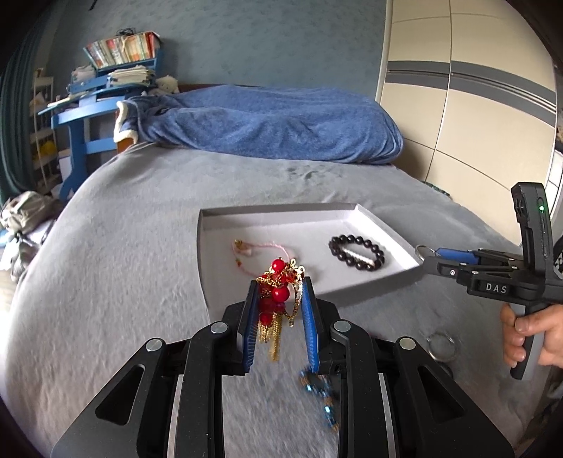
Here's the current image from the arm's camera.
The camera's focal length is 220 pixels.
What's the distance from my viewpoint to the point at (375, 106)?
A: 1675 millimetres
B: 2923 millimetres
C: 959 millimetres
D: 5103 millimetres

C

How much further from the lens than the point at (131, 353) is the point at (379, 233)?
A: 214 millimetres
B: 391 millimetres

A

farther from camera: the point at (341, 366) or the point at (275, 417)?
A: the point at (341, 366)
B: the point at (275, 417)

B

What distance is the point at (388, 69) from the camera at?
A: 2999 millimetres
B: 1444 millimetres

B

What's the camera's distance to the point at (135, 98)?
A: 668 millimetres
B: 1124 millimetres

A

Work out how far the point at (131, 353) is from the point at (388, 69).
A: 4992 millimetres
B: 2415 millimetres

B

